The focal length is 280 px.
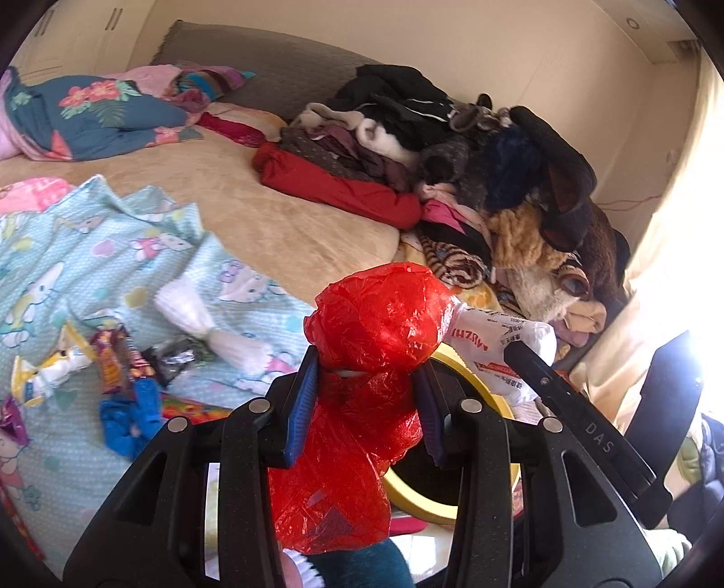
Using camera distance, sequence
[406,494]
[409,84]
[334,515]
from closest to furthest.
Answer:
1. [334,515]
2. [406,494]
3. [409,84]

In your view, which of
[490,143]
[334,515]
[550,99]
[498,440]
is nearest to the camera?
[498,440]

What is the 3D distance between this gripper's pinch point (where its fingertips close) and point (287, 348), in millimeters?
196

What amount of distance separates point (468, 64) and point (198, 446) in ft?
5.96

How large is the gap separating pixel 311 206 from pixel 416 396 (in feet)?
2.21

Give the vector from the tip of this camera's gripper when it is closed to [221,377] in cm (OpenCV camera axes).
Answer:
(-13.7, 5.4, 10.8)

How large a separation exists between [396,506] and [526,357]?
0.18m

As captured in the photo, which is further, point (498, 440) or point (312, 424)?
point (312, 424)

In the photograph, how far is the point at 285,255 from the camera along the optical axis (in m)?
0.47

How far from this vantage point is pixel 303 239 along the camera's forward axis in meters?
0.55

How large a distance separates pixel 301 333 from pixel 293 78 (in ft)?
4.69

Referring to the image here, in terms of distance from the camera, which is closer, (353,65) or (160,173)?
(160,173)

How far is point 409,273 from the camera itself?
112mm

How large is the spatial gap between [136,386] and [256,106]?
4.982ft

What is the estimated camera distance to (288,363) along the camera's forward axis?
0.29 meters

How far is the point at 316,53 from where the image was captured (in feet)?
3.57

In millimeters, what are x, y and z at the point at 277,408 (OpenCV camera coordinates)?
(-25, 36, 76)

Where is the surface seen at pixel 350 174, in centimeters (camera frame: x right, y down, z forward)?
(-3.6, -35.1, 81.2)

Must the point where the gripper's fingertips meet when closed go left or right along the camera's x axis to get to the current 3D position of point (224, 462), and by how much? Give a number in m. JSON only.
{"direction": "left", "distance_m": 0.032}

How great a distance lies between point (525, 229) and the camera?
722 mm

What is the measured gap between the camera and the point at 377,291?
105 mm

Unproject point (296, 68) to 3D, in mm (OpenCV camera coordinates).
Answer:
(-348, -1168, 1108)

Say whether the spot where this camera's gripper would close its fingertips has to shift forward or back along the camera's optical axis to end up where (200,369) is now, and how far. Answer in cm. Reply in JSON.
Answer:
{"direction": "forward", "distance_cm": 10.0}

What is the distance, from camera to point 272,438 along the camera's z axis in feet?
0.21

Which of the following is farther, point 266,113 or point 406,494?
point 266,113

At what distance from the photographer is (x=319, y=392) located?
0.350 feet

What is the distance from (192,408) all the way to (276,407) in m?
0.16
